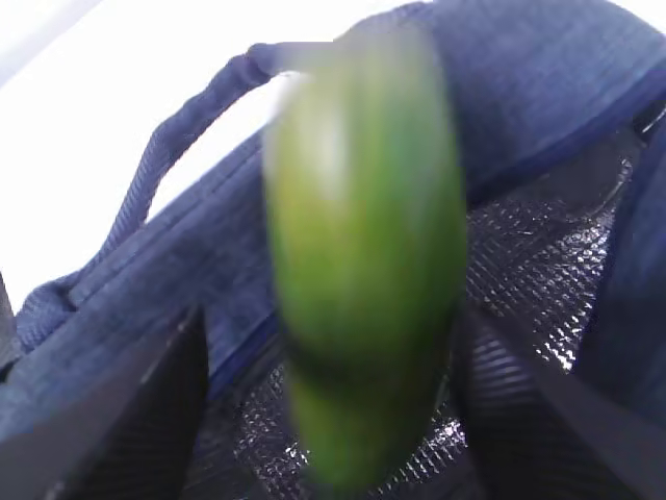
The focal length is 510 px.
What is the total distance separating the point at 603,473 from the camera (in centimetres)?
6.2

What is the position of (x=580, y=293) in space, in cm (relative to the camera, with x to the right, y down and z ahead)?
(12.7, 3.2, 26.6)

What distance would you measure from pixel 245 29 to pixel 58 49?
0.724 feet

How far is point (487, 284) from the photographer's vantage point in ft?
0.94

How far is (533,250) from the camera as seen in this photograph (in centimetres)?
28.2

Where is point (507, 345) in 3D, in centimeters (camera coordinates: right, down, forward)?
(3.2, 2.1, 9.6)

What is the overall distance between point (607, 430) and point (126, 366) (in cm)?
7.6

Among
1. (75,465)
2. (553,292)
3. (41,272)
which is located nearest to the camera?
(75,465)

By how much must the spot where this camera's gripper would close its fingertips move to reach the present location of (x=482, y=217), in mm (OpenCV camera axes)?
(87, -34, 177)

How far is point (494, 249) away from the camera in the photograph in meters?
0.29

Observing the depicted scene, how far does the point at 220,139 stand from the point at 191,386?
0.32m

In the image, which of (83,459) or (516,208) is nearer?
(83,459)

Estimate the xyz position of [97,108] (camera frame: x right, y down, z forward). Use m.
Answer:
(-0.214, -0.110, 0.463)

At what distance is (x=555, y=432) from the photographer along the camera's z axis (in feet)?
0.24

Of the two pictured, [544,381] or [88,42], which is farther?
[88,42]

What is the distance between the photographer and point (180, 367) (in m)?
0.10

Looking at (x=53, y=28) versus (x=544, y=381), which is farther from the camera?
(x=53, y=28)

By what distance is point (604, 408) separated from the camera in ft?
0.26

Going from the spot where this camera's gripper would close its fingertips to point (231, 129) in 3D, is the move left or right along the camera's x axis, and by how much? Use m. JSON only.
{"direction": "left", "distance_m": 0.079}

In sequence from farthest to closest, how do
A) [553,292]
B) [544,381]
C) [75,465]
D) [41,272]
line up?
[41,272], [553,292], [544,381], [75,465]

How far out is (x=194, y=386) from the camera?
10.8 cm

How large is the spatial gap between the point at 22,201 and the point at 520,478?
1.609 feet

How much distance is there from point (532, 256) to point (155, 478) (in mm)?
240

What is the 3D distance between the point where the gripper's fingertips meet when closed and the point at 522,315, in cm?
18.4

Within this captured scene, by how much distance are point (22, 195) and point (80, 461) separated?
476mm

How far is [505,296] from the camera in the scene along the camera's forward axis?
0.28 m

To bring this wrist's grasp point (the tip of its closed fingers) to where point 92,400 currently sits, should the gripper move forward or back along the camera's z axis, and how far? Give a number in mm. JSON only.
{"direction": "back", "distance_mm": 43}
